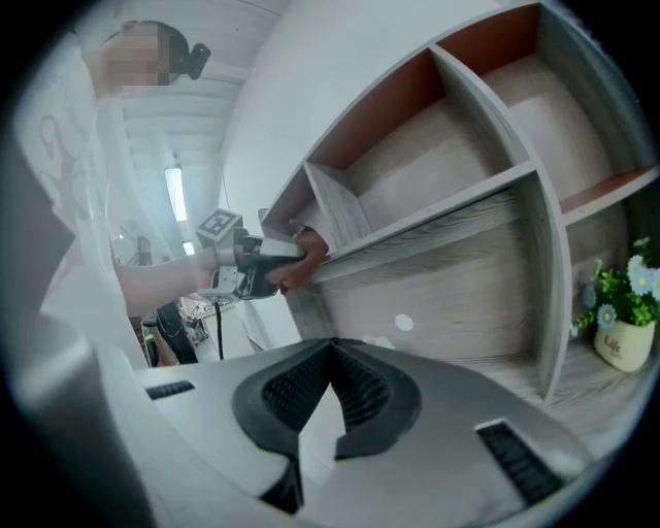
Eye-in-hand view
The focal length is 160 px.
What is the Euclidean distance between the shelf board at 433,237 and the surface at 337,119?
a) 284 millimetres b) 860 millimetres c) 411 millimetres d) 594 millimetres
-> a) 284 millimetres
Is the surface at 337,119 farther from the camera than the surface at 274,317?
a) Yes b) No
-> b) No
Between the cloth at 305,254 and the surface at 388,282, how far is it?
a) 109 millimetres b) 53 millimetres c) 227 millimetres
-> c) 227 millimetres
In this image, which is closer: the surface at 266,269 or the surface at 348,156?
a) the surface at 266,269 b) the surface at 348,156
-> a) the surface at 266,269
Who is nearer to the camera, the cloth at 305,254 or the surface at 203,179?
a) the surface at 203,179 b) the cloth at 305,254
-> b) the cloth at 305,254
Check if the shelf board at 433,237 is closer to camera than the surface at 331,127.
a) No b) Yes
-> a) No
